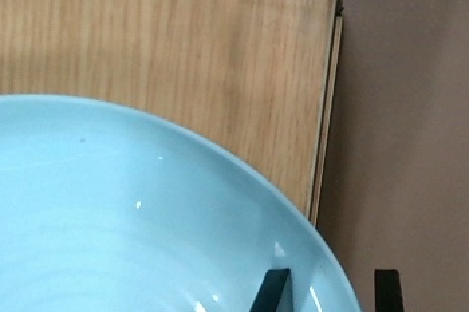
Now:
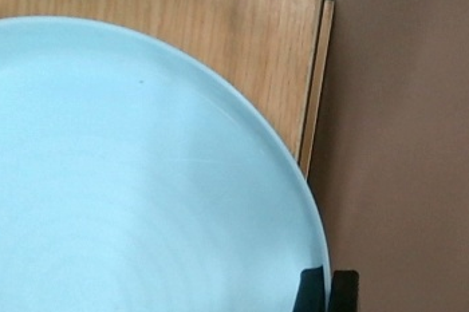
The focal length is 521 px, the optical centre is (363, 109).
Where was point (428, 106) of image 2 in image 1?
[444, 126]
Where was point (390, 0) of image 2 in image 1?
[402, 14]
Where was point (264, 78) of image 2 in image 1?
[270, 118]
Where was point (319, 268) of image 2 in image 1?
on the gripper
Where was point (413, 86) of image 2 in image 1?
[428, 105]
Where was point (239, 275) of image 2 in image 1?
out of view
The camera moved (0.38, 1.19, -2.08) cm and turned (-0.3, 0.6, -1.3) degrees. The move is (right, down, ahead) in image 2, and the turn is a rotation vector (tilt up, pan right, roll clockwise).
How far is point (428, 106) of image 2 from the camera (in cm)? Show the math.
Same point in image 1: (444, 126)
Lens distortion: small
Without the rotation = (444, 126) rotated by (0.3, -0.6, 1.3) degrees = (438, 125)
Parallax in y = 125 - 106 = 19 px
Pixels from centre = 125 - 109 = 16 px
Depth = (focal length · move down - pixels from centre · move ahead) / parallax = (521 · 1.19 - 16 · (-2.08)) / 19 = (619.99 - (-33.28)) / 19 = 653.27 / 19 = 34.4 cm
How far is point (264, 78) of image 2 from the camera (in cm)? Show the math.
Same point in image 1: (270, 118)
Lens distortion: small
Without the rotation = (270, 118) rotated by (0.3, -0.6, 1.3) degrees = (264, 113)
Parallax in y = 113 - 78 = 35 px
Pixels from centre = 113 - 109 = 4 px
Depth = (focal length · move down - pixels from centre · move ahead) / parallax = (521 · 1.19 - 4 · (-2.08)) / 35 = (619.99 - (-8.32)) / 35 = 628.31 / 35 = 18.0 cm
